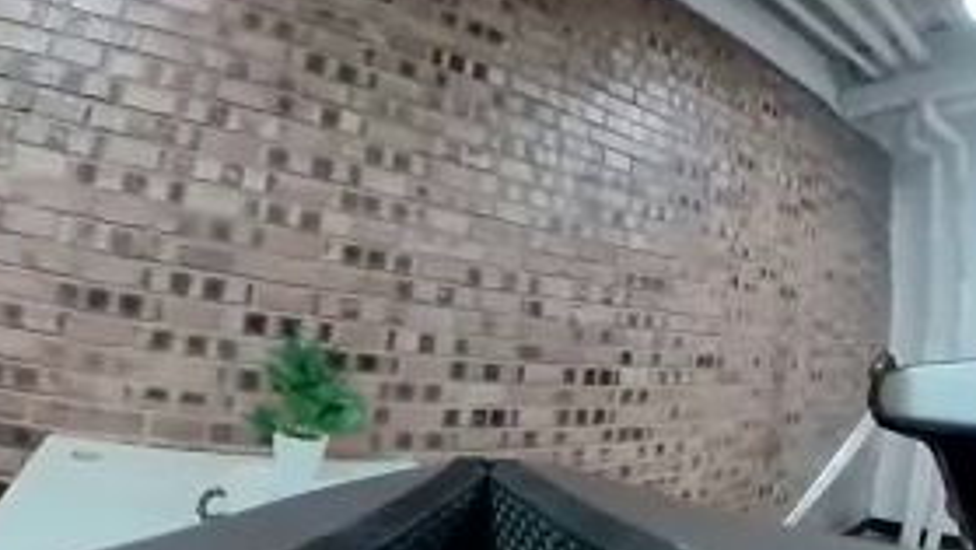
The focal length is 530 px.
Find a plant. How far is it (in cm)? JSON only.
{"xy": [316, 404], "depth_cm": 96.7}
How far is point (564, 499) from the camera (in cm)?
9.4
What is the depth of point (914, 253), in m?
2.66
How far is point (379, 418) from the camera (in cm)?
117.9
